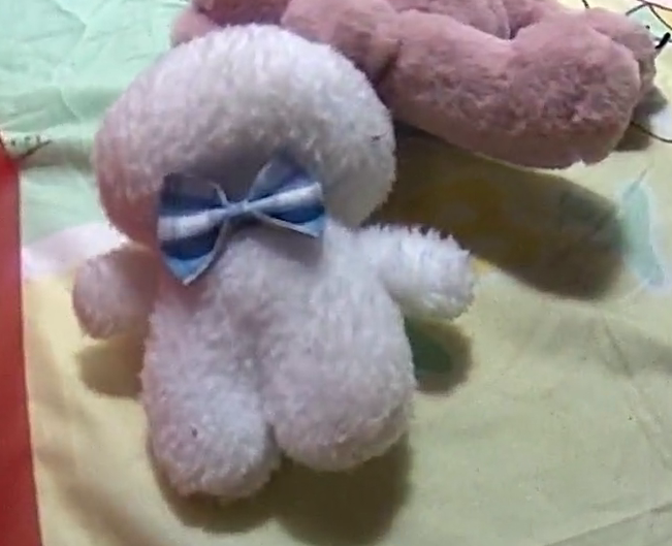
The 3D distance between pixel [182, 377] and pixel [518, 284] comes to 10.3 cm.
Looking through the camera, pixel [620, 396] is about 20.6 cm away.
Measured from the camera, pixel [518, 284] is 22.7 cm away.
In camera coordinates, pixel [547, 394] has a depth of 20.8 cm.
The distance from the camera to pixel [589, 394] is 20.7 cm.
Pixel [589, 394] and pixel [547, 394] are 1.2 cm apart.
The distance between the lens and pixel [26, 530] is 19.0 cm.
